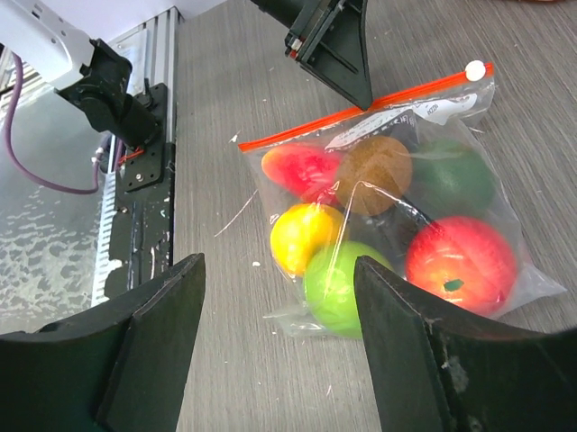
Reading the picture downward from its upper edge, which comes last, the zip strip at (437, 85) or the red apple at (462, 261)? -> The red apple
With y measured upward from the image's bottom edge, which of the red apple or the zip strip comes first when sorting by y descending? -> The zip strip
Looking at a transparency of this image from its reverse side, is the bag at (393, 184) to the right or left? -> Left
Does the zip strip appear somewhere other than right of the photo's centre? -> No
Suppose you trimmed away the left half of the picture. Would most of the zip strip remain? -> Yes
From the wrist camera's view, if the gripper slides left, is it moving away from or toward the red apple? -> Away from
